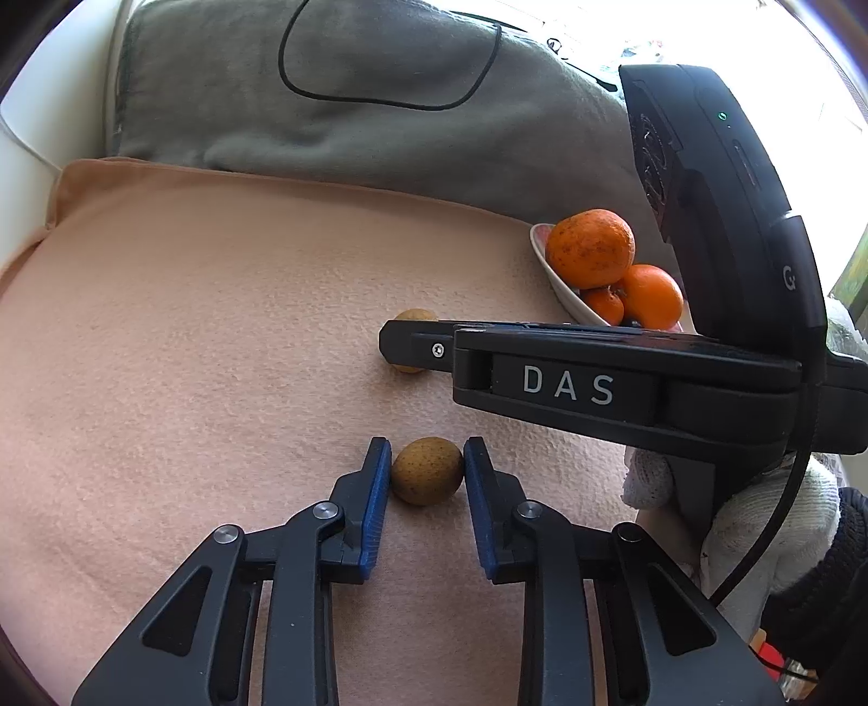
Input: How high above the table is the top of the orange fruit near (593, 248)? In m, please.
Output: 0.080 metres
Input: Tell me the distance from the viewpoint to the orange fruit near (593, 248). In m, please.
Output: 0.193 metres
